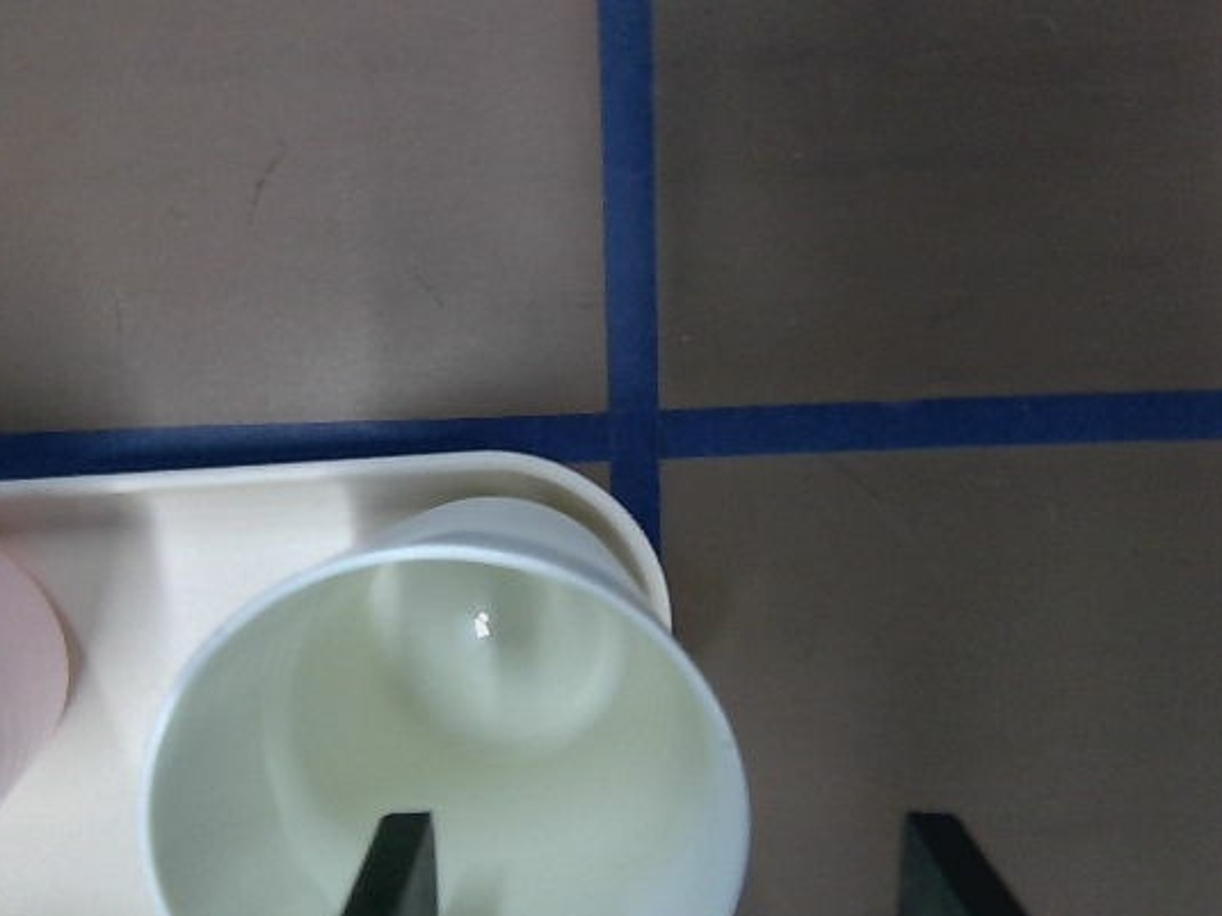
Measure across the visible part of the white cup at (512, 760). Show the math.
Actual size ≈ 7.8 cm
Endpoints: (151, 760), (738, 760)
Size in pixels = 738 - 151 = 587 px
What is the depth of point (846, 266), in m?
0.203
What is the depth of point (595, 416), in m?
0.209
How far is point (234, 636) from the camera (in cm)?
14.5
